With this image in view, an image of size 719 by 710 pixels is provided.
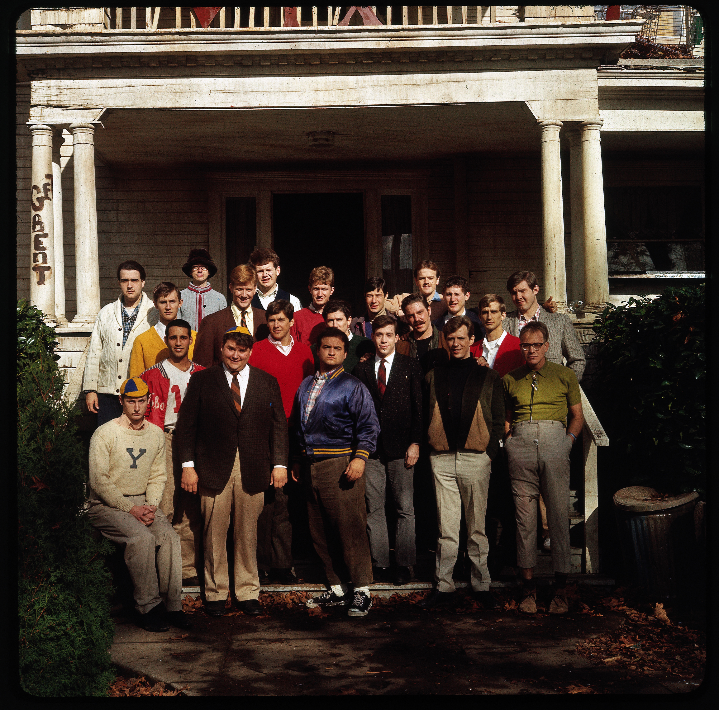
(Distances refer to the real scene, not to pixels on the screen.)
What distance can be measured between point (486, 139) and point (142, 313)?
5.59 meters

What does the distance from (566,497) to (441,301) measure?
6.83 ft

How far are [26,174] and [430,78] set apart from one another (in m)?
5.50

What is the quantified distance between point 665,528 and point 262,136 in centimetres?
673

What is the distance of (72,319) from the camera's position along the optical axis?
9.64m

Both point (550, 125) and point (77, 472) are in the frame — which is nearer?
point (77, 472)

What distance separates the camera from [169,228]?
10555 millimetres

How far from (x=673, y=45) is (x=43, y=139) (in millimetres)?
8785

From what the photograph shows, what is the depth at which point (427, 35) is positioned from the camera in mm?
8227

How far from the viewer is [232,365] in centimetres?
536

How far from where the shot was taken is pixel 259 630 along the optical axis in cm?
496

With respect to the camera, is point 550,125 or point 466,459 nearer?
point 466,459

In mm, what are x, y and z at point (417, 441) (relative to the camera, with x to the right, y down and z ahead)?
(427, 635, 5480)

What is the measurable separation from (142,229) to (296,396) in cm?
588

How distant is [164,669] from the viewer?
4367mm

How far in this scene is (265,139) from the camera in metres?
9.67

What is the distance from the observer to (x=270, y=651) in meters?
4.62

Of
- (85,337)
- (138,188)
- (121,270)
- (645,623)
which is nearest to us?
(645,623)

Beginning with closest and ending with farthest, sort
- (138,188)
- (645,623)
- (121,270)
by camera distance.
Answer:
(645,623) → (121,270) → (138,188)

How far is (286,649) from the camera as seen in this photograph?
15.3ft

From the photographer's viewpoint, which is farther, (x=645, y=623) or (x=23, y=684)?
(x=645, y=623)

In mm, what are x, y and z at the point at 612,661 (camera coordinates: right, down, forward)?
(1509, 1827, 4457)

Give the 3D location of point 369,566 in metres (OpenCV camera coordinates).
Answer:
(0.07, 1.50, 5.30)
